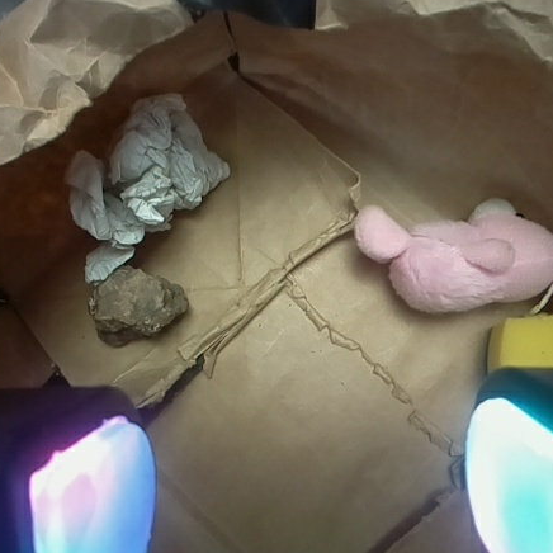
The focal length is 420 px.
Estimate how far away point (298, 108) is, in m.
0.196
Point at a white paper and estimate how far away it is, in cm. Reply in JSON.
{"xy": [150, 171], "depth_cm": 15.5}
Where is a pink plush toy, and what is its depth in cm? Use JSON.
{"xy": [473, 259], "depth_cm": 14.7}
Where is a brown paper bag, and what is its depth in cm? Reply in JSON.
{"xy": [435, 29], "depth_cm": 10.7}
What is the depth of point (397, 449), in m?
0.169
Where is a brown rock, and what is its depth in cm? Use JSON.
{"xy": [137, 307], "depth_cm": 15.2}
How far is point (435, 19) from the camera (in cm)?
10.3
